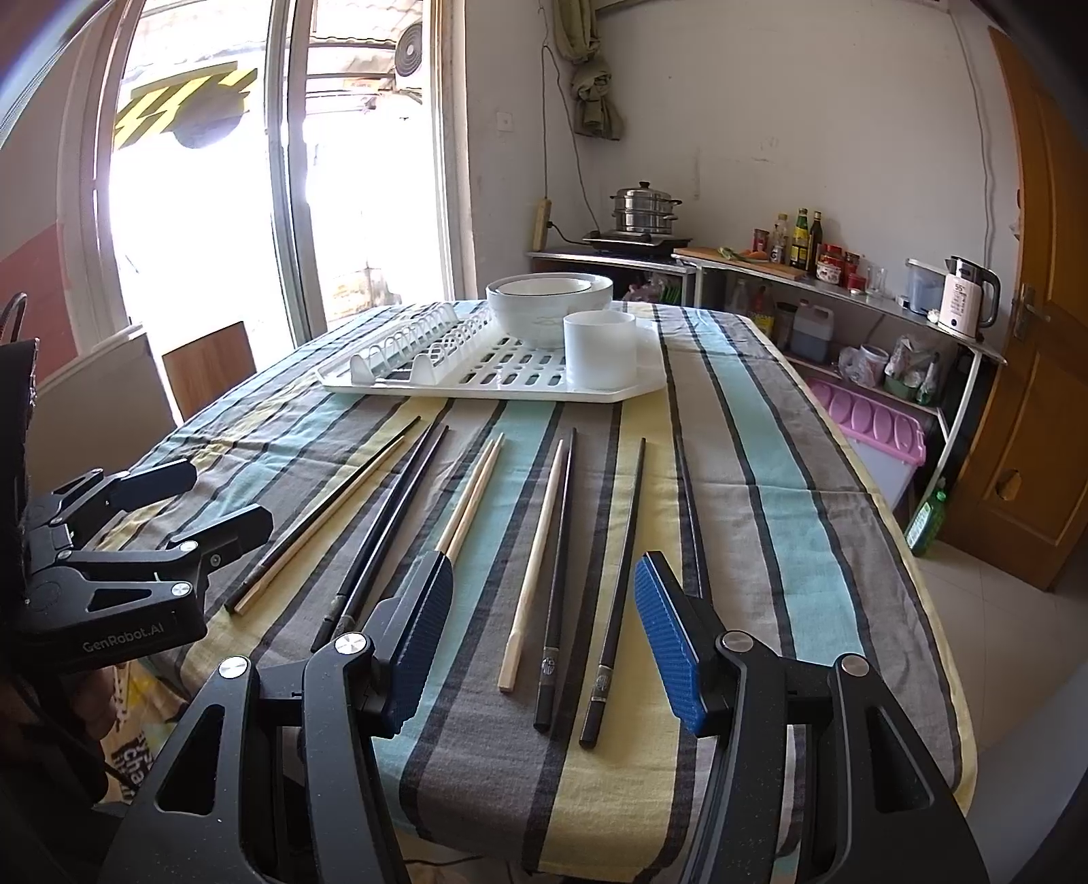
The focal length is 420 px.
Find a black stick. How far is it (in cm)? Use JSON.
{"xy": [553, 634], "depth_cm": 18.4}
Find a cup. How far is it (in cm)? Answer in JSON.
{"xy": [598, 338], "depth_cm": 35.2}
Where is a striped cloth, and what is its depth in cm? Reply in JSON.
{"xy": [810, 563], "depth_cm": 20.7}
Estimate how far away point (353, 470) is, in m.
0.302
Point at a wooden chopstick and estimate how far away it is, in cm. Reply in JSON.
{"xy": [508, 673], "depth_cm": 16.5}
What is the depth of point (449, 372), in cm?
43.8
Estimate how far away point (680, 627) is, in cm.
8.3
